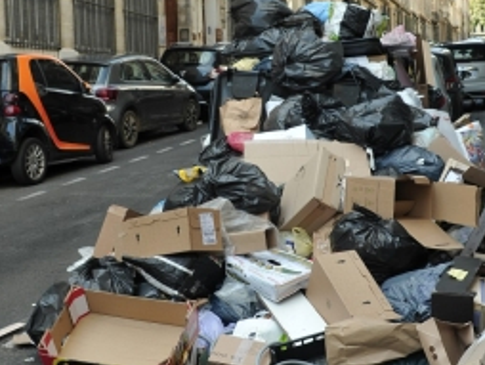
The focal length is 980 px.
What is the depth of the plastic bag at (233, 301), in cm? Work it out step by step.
Edges: (224, 279), (255, 315)
Real size ≈ 24.4 cm
Size in pixels = sqrt((255 - 224)^2 + (315 - 279)^2) = 48 px
Distance from the camera = focal length * real size / size in pixels = 980 * 24.4 / 48 = 498.2 cm
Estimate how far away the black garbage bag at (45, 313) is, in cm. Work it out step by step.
Edges: (68, 281), (28, 336)
Real size ≈ 34.5 cm
Size in pixels = sqrt((68 - 28)^2 + (336 - 281)^2) = 68 px
Distance from the camera = focal length * real size / size in pixels = 980 * 34.5 / 68 = 497.2 cm
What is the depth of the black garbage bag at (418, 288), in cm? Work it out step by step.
Edges: (447, 263), (397, 315)
Real size ≈ 36.1 cm
Size in pixels = sqrt((447 - 397)^2 + (315 - 263)^2) = 72 px
Distance from the camera = focal length * real size / size in pixels = 980 * 36.1 / 72 = 491.4 cm
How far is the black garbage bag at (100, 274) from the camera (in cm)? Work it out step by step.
Edges: (71, 271), (138, 283)
Real size ≈ 35.3 cm
Size in pixels = sqrt((138 - 71)^2 + (283 - 271)^2) = 68 px
Distance from the camera = focal length * real size / size in pixels = 980 * 35.3 / 68 = 508.7 cm
